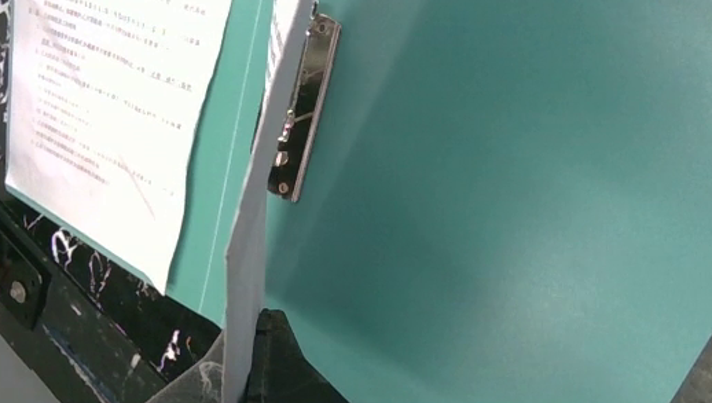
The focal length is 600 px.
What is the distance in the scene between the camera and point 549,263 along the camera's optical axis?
0.906 ft

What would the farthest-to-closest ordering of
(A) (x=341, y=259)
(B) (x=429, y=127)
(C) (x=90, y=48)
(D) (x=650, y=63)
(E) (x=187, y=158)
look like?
(C) (x=90, y=48) > (E) (x=187, y=158) > (A) (x=341, y=259) > (B) (x=429, y=127) > (D) (x=650, y=63)

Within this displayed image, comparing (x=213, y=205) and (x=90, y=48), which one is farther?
(x=90, y=48)

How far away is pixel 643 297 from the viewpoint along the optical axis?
260 mm

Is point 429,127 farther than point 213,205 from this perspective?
No

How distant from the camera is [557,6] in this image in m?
0.26

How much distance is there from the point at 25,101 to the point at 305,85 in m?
0.27

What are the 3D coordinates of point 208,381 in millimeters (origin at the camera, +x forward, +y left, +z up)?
(92, 24, -29)

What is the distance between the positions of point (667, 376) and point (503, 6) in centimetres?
17.1

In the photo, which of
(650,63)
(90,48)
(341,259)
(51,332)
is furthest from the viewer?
(51,332)

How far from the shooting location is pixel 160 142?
0.38 metres

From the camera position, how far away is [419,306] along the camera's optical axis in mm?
310

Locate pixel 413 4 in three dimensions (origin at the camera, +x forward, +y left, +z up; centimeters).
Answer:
(28.3, -2.5, 8.9)

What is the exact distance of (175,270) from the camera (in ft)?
1.29

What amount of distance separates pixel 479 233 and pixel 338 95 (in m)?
0.10

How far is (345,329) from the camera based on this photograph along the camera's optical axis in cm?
33.2

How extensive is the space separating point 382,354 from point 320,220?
8.0cm

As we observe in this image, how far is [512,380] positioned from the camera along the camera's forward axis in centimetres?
29.2

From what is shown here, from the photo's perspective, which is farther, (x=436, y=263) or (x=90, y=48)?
(x=90, y=48)

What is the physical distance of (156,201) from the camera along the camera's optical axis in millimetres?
388

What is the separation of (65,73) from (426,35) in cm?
27.5

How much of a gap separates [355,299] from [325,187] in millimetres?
63

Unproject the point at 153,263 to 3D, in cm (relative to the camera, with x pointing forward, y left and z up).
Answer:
(40.0, 14.1, -4.3)
